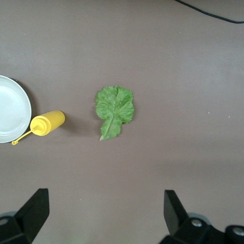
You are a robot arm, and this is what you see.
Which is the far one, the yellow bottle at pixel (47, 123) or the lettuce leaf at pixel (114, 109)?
The lettuce leaf is more distant.
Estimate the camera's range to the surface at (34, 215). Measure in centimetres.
Estimated at 12 centimetres.
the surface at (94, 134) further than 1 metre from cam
no
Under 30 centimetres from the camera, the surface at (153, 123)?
no
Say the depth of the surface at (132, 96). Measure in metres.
Roughly 0.57 metres from the viewpoint.
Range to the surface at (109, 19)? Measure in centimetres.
About 55 centimetres.
